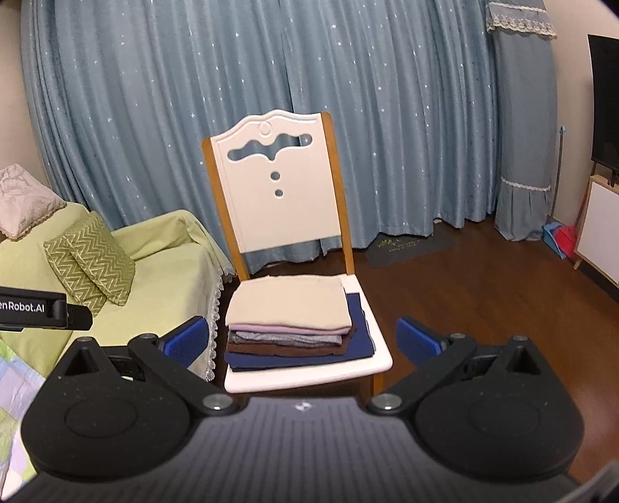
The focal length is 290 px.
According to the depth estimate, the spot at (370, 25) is 3.6 ft from the camera.
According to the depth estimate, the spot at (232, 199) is 2.6 ft from the camera.
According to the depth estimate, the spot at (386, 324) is 4.1 ft from the camera.
